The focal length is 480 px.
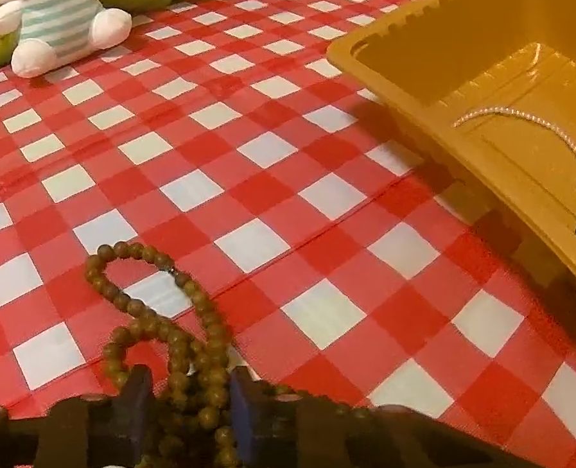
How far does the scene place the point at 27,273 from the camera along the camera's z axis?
0.213 metres

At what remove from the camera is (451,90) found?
1.020 ft

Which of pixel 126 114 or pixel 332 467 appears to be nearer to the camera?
pixel 332 467

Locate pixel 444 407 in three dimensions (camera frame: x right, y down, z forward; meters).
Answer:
(0.064, 0.066, 0.174)

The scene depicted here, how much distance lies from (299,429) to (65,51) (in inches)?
15.54

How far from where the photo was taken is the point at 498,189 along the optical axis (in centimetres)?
18.6

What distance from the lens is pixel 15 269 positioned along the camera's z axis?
21.5 centimetres

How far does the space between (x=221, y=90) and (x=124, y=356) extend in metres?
0.221

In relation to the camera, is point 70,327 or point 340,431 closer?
point 340,431

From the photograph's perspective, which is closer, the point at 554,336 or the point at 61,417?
the point at 61,417

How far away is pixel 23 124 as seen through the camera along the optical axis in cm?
31.5

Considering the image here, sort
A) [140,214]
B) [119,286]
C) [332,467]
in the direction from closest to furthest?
1. [332,467]
2. [119,286]
3. [140,214]

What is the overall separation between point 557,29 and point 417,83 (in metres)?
0.137

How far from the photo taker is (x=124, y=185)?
0.264 meters

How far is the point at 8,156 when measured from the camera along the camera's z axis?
0.939 feet

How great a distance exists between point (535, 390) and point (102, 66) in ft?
1.305

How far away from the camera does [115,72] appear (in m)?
0.366

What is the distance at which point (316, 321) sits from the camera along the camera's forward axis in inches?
7.97

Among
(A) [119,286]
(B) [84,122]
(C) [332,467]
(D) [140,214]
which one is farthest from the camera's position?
(B) [84,122]

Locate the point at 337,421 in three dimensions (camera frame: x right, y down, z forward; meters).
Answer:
(0.011, 0.037, 0.090)

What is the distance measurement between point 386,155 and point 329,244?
0.083 m

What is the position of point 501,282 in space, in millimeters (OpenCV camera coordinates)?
(106, 22, 218)
